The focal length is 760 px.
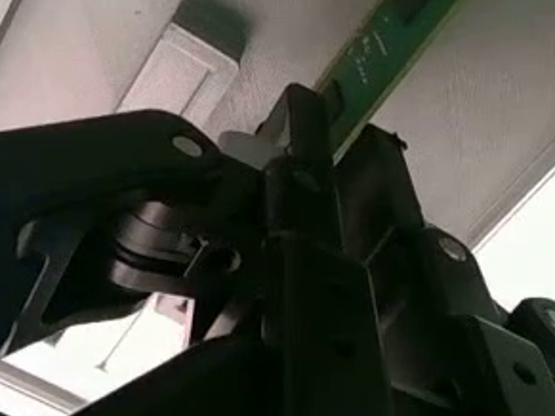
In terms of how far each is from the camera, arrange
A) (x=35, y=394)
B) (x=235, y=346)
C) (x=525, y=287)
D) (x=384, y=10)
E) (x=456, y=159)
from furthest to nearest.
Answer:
(x=35, y=394) → (x=525, y=287) → (x=456, y=159) → (x=384, y=10) → (x=235, y=346)

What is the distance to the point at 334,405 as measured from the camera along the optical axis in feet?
0.25

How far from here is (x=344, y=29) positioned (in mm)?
167

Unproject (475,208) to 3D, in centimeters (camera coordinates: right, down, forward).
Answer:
(5.0, 0.0, 19.2)

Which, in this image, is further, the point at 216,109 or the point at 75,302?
the point at 216,109

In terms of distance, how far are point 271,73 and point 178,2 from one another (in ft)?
0.09

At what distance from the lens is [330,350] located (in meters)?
0.08

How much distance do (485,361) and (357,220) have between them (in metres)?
0.05

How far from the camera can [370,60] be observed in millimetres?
155

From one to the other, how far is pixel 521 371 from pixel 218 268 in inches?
1.78

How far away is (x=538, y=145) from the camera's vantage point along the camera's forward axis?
7.14 inches

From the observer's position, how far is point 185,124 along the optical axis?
0.400 ft

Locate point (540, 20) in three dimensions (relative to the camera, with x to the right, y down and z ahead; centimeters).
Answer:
(5.8, -4.1, 16.4)

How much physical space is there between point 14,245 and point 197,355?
0.02 m

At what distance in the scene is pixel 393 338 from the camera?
0.374 ft

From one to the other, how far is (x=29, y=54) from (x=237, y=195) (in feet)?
0.27

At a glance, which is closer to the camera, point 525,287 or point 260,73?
point 260,73

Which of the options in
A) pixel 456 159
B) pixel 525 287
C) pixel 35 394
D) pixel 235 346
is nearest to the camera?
pixel 235 346

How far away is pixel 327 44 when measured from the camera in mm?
169

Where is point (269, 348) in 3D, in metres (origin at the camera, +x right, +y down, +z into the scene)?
(-0.001, 0.016, 0.087)

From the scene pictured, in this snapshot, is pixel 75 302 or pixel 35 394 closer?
pixel 75 302

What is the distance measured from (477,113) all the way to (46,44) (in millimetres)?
101

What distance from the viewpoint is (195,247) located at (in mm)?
115
